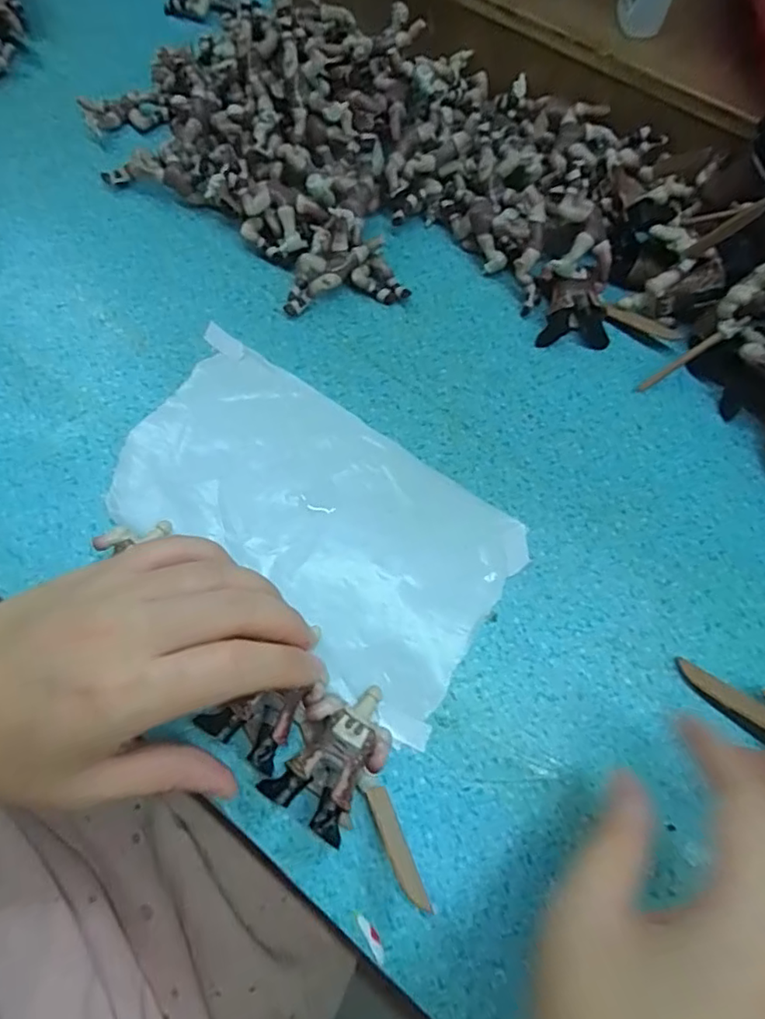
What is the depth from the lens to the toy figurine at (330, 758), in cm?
24.5
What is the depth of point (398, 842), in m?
0.23
